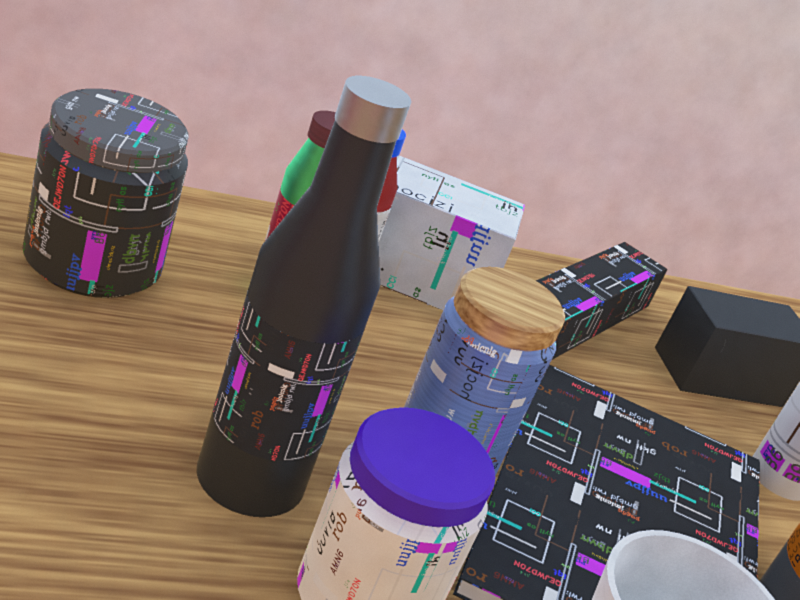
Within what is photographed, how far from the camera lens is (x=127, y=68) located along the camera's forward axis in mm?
1076

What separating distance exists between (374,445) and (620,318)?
424 mm

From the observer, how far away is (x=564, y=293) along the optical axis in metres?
0.801

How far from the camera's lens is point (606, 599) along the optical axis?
44.9 cm

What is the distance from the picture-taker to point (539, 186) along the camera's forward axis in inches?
49.07

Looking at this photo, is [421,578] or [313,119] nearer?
[421,578]

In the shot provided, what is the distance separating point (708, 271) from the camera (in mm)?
1367

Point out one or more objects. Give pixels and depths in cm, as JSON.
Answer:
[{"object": "jar", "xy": [489, 355], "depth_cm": 54.5}]

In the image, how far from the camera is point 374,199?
1.631 ft

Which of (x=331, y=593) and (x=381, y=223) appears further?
(x=381, y=223)

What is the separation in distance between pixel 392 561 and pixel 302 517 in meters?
0.108

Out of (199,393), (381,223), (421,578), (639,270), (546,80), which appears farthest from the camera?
(546,80)

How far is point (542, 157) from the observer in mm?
1225

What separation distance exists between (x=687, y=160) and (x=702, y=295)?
0.482 meters

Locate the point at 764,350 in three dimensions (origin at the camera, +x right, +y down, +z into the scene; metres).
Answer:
(0.267, 0.037, 0.807)

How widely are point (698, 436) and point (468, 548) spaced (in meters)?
0.300

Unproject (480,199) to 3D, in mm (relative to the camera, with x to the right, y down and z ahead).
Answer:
(58, -73, 801)

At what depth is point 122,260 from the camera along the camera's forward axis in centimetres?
66.9
